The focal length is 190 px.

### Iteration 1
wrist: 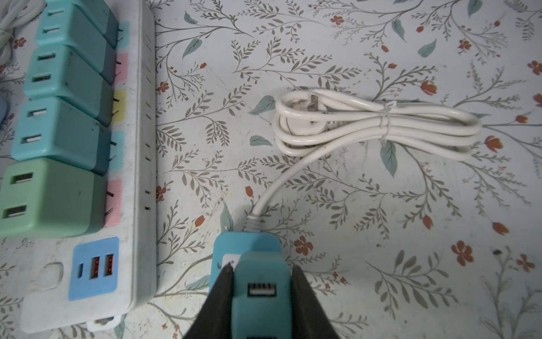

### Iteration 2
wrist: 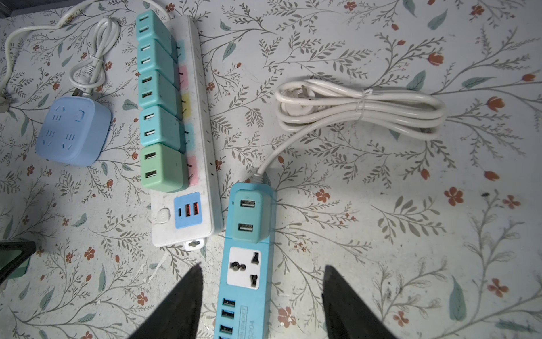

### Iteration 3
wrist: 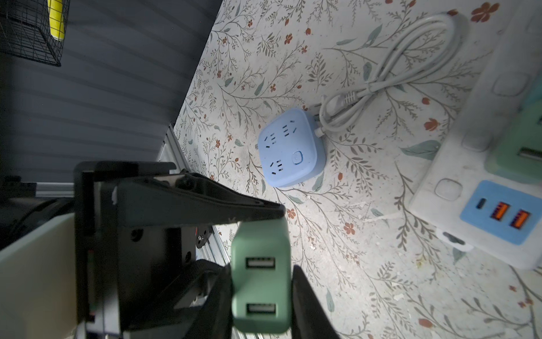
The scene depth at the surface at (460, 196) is 16.7 cm.
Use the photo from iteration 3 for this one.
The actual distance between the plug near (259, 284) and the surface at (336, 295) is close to 22.4 cm.
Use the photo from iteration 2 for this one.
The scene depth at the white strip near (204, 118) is 25.1 cm.
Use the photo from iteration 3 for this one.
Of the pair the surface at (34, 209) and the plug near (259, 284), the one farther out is the surface at (34, 209).
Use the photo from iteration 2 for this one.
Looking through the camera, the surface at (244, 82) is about 27.5 cm away.
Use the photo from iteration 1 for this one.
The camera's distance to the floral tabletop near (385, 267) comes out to 16.2 cm.
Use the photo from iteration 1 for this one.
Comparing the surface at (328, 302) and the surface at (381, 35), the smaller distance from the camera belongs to the surface at (328, 302).
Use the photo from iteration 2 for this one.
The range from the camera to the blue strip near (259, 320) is 18.6 cm.
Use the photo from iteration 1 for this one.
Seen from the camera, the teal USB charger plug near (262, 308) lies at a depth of 8.2 cm.
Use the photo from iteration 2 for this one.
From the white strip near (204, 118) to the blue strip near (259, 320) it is 22.2 cm.
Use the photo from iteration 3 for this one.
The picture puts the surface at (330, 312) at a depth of 25.9 cm.
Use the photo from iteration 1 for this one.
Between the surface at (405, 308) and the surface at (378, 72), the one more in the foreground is the surface at (405, 308).
